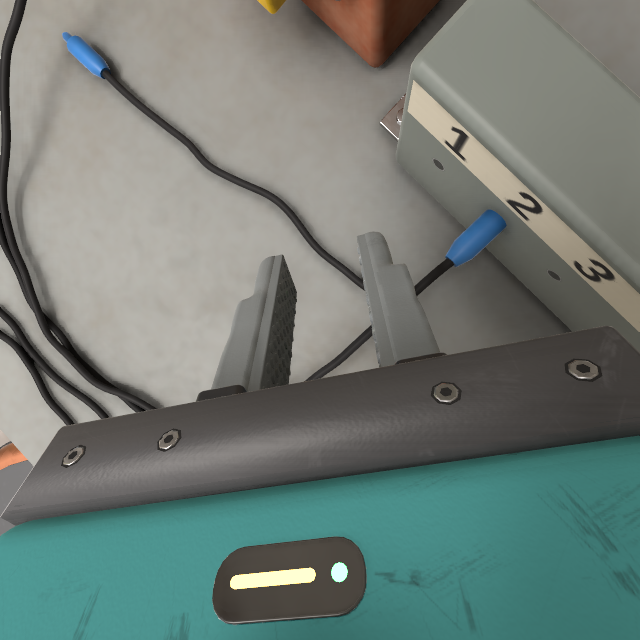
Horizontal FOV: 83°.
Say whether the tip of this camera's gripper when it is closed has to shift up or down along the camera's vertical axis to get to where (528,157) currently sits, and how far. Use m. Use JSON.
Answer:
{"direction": "up", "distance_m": 0.036}

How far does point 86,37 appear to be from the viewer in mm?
256

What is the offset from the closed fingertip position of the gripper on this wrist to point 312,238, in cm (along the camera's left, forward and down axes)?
(0.7, 8.8, -3.1)

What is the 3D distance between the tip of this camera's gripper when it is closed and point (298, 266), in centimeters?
9.8

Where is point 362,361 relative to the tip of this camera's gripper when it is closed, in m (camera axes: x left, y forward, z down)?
(-0.027, 0.094, 0.052)

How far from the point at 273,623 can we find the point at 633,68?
0.312 meters

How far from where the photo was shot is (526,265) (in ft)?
0.643

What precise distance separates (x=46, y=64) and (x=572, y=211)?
35.4 centimetres

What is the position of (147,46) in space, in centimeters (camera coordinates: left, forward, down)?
(12.1, 25.0, -19.2)

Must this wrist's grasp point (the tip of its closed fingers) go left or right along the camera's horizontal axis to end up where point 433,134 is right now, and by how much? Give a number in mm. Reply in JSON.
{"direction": "right", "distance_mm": 49}

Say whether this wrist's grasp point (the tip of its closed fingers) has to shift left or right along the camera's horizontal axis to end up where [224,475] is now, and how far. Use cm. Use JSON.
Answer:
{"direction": "left", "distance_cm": 1.8}

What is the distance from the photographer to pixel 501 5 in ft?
0.420

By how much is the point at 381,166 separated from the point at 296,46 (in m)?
0.098

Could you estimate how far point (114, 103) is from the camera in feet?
0.843

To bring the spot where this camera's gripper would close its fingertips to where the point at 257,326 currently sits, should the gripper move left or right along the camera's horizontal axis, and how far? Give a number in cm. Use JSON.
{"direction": "left", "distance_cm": 2.1}

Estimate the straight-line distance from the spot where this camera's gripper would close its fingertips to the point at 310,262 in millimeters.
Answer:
96

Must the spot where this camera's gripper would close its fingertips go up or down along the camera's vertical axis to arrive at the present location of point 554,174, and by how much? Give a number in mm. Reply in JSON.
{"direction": "up", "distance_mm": 30}

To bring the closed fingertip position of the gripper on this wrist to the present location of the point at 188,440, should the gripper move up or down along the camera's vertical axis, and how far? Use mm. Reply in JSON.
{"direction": "down", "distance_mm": 45}

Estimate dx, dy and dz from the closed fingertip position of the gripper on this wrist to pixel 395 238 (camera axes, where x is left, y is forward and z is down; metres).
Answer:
(-0.048, 0.085, -0.031)

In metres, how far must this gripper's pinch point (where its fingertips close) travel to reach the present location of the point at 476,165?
0.078
